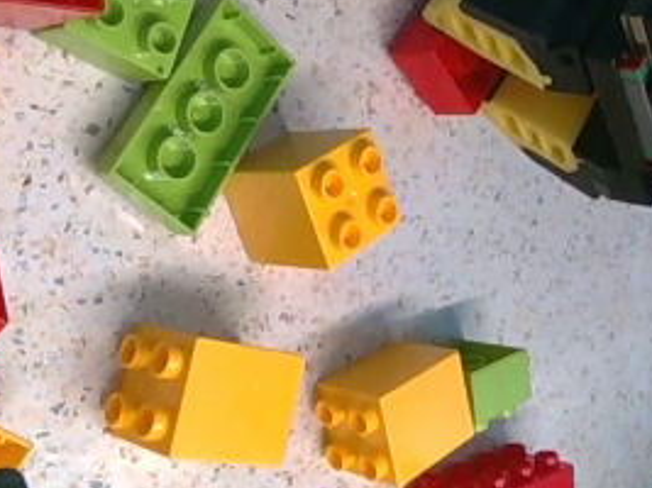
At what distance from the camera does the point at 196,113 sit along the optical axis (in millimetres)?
278

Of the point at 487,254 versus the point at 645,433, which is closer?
the point at 487,254

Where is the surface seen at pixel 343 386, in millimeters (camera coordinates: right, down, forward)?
(6, 46, 315)

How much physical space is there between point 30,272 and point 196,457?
6.5 cm

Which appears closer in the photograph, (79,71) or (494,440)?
(79,71)

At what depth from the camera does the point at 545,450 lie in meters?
0.409

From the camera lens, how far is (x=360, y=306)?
1.094 ft

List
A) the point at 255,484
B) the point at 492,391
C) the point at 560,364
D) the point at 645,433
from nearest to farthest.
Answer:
the point at 255,484
the point at 492,391
the point at 560,364
the point at 645,433

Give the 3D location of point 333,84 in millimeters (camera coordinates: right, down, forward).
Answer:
(3, -54, 320)

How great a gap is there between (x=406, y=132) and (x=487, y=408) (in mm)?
102

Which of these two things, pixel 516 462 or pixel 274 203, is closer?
pixel 274 203

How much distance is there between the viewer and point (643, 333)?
1.507 feet

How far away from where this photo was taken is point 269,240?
0.289 meters

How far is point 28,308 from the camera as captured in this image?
25.7 centimetres

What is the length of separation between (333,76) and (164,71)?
7.8cm

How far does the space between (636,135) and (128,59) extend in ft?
0.477

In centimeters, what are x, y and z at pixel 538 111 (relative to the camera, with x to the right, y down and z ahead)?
(7.2, -4.5, 31.5)

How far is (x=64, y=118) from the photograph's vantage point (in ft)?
0.853

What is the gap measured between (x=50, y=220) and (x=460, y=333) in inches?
6.73

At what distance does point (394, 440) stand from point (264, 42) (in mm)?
130

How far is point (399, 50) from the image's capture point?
13.04 inches

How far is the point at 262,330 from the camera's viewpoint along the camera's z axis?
1.009 ft

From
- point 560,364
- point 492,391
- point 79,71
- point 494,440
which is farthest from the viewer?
point 560,364
